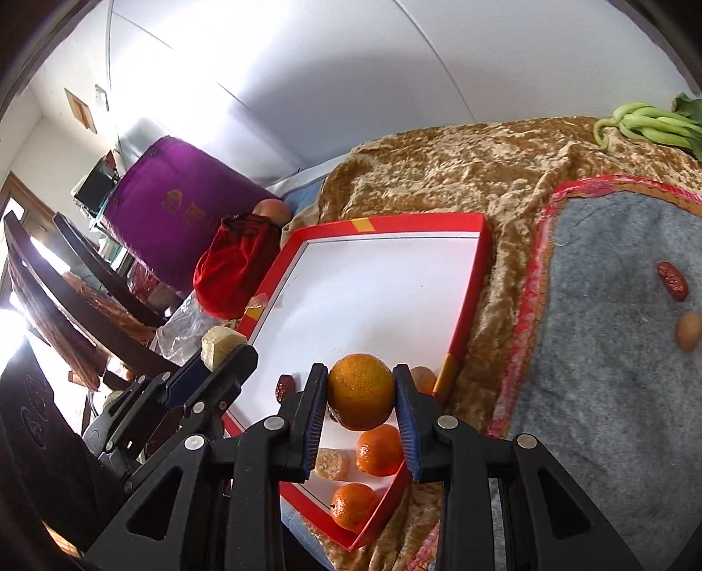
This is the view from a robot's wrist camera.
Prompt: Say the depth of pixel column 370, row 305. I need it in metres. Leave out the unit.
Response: 0.245

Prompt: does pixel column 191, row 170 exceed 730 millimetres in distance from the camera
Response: No

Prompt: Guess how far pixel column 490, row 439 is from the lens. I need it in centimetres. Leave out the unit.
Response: 6.9

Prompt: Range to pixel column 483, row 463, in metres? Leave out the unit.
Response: 0.057

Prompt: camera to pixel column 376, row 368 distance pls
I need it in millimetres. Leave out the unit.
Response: 108

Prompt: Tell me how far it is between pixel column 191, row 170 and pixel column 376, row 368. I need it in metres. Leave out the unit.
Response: 0.508

